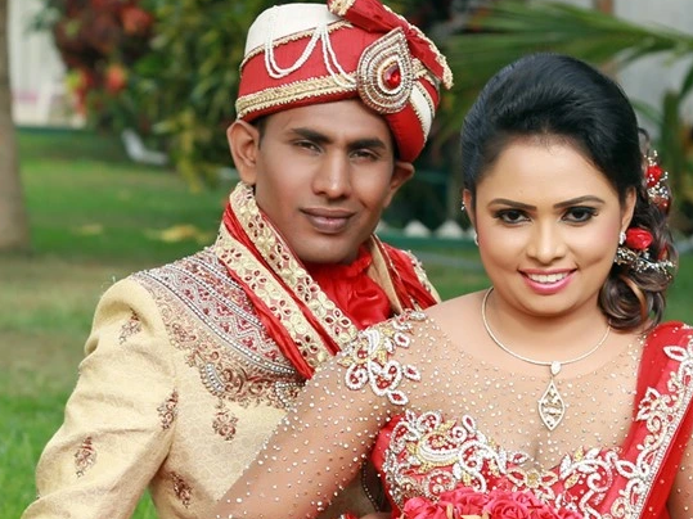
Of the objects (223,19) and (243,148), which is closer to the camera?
(243,148)

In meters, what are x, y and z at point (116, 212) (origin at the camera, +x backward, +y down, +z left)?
(-15.94, -0.36, 1.79)

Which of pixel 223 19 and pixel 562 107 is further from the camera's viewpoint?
pixel 223 19

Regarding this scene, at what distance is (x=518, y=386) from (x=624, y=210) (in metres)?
0.34

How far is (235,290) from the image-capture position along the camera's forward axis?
3.69 meters

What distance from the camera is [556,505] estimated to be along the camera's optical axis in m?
3.18

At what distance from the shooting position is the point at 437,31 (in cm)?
1397

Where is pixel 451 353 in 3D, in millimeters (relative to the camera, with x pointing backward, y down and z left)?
(-3352, 158, -176)

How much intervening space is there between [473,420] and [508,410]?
0.20ft

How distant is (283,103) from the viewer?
11.8 ft

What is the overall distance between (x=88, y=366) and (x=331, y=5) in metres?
0.78

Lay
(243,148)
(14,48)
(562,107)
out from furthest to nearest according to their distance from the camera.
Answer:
(14,48), (243,148), (562,107)

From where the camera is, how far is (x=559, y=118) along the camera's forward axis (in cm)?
320

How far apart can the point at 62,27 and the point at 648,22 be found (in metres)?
10.00

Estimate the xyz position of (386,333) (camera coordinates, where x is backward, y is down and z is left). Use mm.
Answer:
(-3386, 125, -67)

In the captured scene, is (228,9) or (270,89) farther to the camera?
(228,9)

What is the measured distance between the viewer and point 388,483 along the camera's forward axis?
11.1 feet

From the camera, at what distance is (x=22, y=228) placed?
12.4m

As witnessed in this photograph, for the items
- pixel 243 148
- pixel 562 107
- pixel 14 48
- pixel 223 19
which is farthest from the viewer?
pixel 14 48

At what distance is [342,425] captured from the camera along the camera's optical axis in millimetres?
3334

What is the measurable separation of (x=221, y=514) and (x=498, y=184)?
28.8 inches

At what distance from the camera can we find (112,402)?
3557 mm

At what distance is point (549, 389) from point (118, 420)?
771 mm
